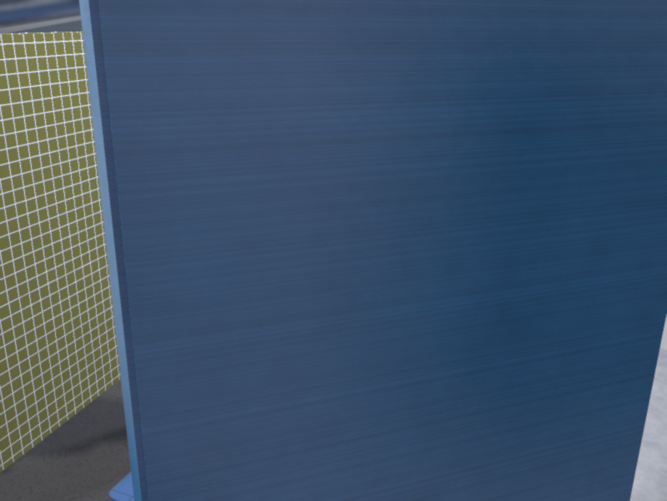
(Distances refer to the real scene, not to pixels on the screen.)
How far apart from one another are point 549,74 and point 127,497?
1.872 ft

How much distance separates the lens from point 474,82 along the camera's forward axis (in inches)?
8.90

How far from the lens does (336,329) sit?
0.782 feet

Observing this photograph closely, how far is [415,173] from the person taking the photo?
229 millimetres

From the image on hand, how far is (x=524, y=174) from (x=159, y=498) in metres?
0.18

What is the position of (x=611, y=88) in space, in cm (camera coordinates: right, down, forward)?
(10.4, -6.0, 24.7)

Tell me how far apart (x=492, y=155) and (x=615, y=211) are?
0.218 feet

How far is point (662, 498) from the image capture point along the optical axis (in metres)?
1.99

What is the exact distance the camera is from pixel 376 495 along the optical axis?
271 millimetres

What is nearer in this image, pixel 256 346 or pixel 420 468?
pixel 256 346

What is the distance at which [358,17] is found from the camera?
0.20 meters

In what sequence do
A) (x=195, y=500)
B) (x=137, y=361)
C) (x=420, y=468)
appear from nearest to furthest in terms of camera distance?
(x=137, y=361) < (x=195, y=500) < (x=420, y=468)

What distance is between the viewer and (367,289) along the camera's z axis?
0.24 m

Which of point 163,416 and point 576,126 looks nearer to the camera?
point 163,416

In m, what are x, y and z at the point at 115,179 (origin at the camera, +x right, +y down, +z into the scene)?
(-0.065, -0.021, 0.198)

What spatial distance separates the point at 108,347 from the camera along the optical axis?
4.265ft

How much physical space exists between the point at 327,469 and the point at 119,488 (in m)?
0.47

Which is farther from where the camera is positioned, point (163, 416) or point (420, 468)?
point (420, 468)

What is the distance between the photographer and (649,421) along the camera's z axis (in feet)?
7.76

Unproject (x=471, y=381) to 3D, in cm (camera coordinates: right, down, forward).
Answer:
(5.6, 5.3, 26.9)

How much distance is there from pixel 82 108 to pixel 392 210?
1.05m

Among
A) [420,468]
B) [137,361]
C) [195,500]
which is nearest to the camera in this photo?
[137,361]

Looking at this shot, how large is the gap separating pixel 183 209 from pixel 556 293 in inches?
6.10
